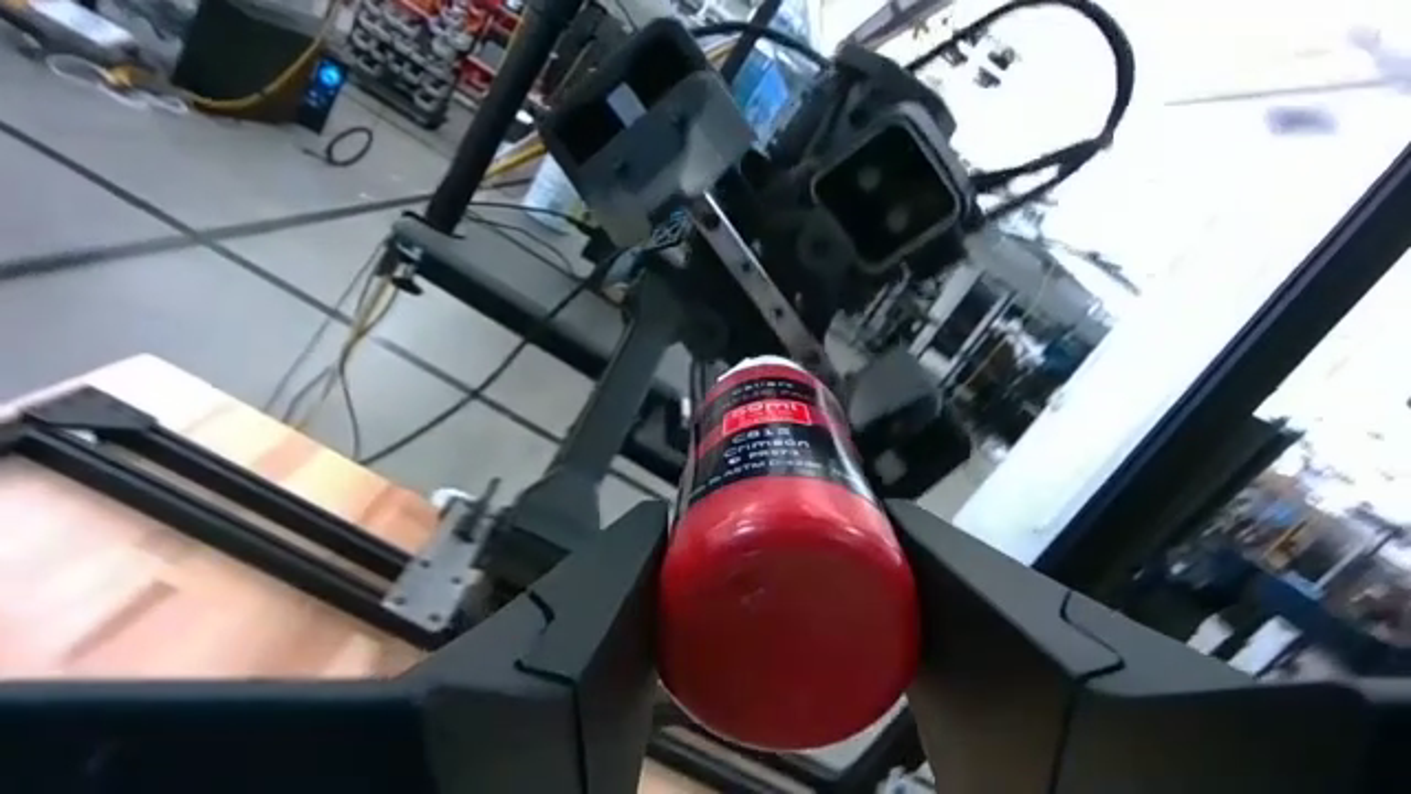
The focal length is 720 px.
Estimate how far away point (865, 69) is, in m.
0.300
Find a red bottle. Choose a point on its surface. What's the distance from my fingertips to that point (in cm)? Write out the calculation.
Where the fingertips would meet: at (778, 528), depth ~ 11.0 cm
Red bottle: at (781, 561), depth ~ 8.0 cm
Ahead = object depth - fingertip depth = 8.0 - 11.0 = -3.0 cm
Right of the fingertips ~ -0.2 cm
Down from the fingertips ~ -0.1 cm
Distance = sqrt(ahead**2 + right**2 + down**2) = sqrt((-3.0)**2 + (-0.2)**2 + (-0.1)**2) = 3.0 cm
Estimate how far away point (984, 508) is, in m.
4.161
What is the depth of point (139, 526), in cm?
52.3
